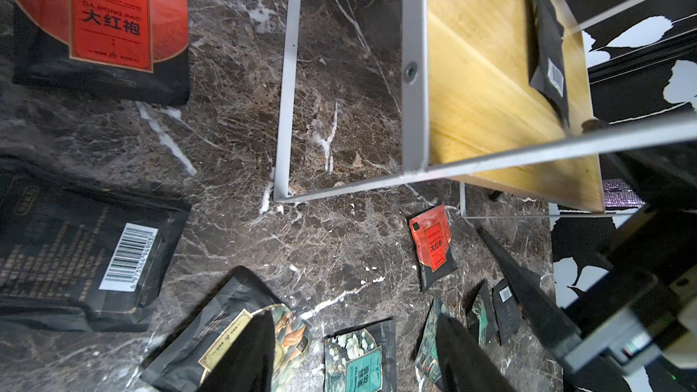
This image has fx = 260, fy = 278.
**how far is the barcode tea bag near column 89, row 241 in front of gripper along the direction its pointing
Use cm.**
5.3 centimetres

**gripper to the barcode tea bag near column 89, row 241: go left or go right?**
Left

